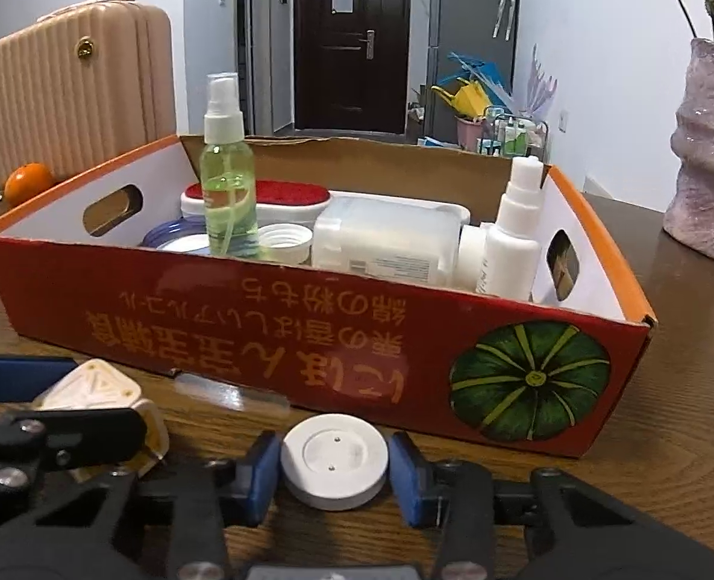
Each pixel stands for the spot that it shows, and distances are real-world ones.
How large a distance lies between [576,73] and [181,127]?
2.234m

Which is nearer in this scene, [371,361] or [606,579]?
[606,579]

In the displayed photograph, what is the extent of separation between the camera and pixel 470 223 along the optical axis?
343mm

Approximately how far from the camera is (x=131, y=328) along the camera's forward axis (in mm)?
180

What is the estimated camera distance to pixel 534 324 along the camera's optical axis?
0.439 ft

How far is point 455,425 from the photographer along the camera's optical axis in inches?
6.47

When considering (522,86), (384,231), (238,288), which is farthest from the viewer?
(522,86)

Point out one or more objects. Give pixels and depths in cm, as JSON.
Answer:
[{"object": "white round puck", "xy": [334, 469], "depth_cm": 14.6}]

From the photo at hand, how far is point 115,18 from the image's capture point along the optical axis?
379mm

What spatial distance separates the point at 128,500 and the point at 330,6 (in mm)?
4798

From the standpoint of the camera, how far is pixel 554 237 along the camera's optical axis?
0.859ft

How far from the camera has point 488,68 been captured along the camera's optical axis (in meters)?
2.196

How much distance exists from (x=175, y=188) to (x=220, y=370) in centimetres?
23.1

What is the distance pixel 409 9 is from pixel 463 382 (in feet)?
15.234

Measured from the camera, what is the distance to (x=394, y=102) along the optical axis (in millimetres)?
4317

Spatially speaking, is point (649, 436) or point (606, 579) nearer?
point (606, 579)

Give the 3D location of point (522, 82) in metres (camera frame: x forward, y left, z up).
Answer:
(2.223, -0.938, 1.192)

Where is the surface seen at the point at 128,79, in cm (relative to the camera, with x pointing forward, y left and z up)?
(42.4, 25.5, 24.9)
